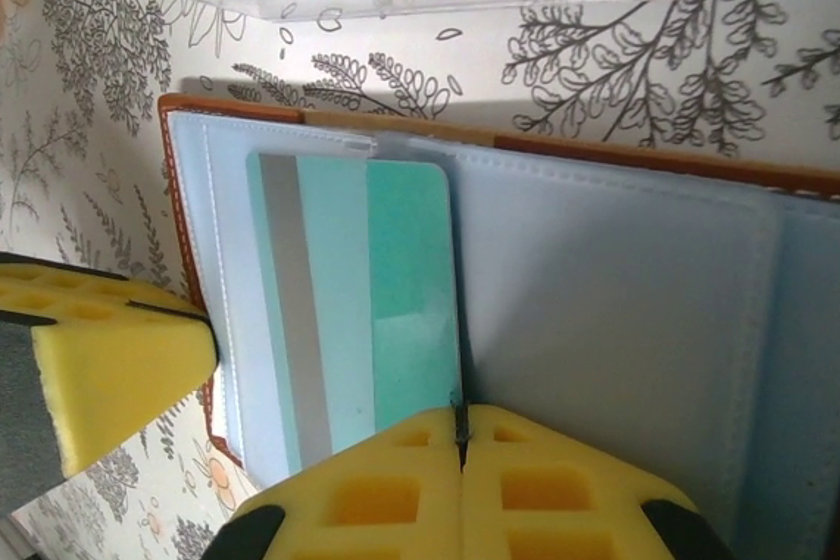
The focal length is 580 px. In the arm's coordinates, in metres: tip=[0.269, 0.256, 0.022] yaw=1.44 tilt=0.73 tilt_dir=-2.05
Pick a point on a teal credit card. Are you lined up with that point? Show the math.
Teal credit card: pixel (369, 291)
Going straight down, the gripper lands at: (498, 409)
Offset right in the image ≈ -0.019 m
Offset up in the image ≈ 0.022 m
Image right, in the arm's axes = (cos(yaw), sin(yaw)) = (cos(1.44), sin(1.44)) = (0.130, 0.991)
Image up, in the arm's axes = (-sin(yaw), cos(yaw)) = (-0.991, 0.130)
Move = offset right * image right + offset up * image up = -0.019 * (0.130, 0.991) + 0.022 * (-0.991, 0.130) = (-0.024, -0.016) m
New position = tip + move = (0.269, 0.256) + (-0.024, -0.016) = (0.245, 0.240) m
Distance to move = sqrt((-0.024)^2 + (-0.016)^2) = 0.029 m
Lined up (within 0.02 m)? 0.029 >= 0.02, so no
